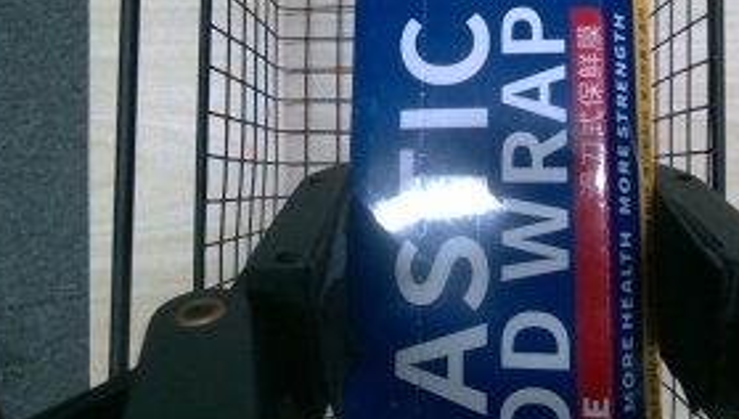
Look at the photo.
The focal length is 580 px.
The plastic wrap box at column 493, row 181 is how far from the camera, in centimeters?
About 8.4 centimeters.
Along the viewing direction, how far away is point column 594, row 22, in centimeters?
8.2 centimeters from the camera.
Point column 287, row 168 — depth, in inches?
9.5 inches, roughly.
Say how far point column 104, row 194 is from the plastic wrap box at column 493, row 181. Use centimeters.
~21.1 centimeters
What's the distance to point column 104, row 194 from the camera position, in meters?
It's about 0.252 meters away.
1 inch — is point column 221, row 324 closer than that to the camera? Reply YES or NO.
NO
